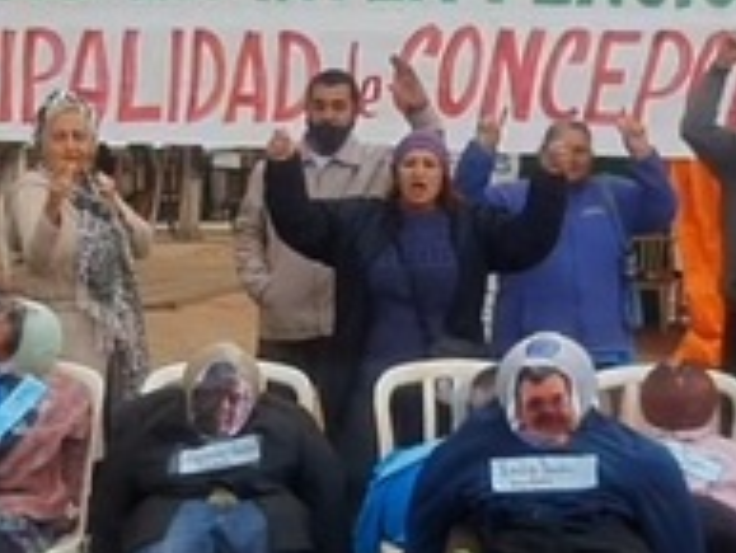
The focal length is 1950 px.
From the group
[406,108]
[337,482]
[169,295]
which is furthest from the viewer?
[169,295]

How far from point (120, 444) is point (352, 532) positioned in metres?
0.66

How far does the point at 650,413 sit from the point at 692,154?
1269 millimetres

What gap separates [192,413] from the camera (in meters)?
5.09

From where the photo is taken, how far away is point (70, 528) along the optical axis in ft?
17.7

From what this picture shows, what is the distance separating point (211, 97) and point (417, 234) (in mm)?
1653

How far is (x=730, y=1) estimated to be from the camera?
6.85 m

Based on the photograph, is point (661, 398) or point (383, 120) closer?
point (661, 398)

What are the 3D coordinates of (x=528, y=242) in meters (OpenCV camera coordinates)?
(0.46, -0.10, 5.63)

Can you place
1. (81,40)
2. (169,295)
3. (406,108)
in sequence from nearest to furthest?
(406,108) < (81,40) < (169,295)

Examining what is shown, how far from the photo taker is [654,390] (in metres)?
5.20

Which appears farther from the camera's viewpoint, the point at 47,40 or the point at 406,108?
the point at 47,40

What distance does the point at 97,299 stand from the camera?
19.5ft

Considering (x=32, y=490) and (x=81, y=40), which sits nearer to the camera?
(x=32, y=490)

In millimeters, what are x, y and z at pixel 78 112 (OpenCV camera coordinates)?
(-851, -484, 5826)

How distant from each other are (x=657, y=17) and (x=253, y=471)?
2653 mm

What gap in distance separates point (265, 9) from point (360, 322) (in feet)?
5.72

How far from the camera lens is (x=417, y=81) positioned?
6.38m

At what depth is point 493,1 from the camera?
6916mm

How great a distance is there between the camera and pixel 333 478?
510cm

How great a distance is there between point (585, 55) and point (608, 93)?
0.16 metres

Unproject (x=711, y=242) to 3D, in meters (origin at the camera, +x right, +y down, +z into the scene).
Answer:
(1.23, -0.12, 6.94)

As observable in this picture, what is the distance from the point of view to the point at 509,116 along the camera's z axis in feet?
22.6
